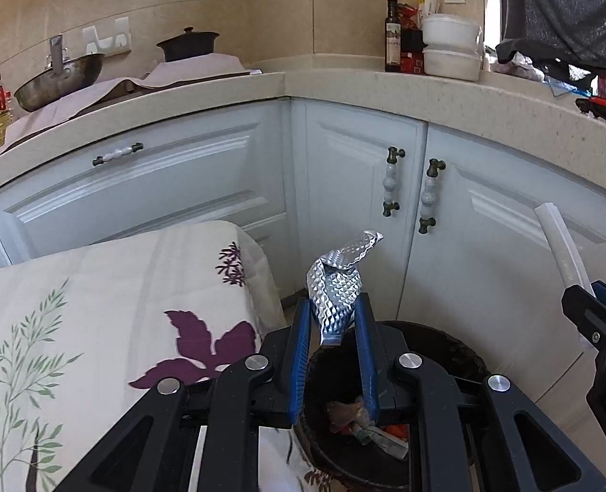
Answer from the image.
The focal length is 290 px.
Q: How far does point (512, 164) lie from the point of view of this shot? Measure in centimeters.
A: 26.6 cm.
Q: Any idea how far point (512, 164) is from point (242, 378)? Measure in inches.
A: 13.7 in.
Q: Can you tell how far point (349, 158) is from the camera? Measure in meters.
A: 0.540 m.
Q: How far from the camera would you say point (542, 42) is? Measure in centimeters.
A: 42.9 cm.
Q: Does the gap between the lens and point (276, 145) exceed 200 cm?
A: No.
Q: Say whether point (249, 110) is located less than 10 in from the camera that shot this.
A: No.
